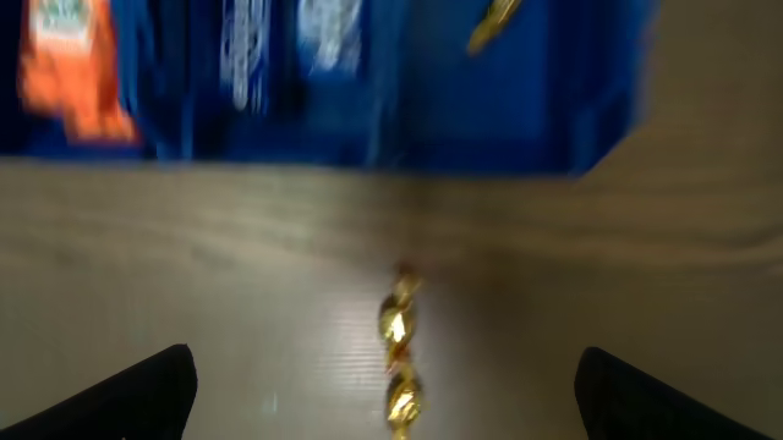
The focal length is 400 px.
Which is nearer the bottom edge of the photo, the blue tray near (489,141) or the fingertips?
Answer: the fingertips
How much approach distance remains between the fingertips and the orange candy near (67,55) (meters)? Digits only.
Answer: 0.125
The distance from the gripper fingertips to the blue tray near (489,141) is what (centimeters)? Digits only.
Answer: 16.8
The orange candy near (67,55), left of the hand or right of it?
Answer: left
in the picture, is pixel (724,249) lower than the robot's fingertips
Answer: no
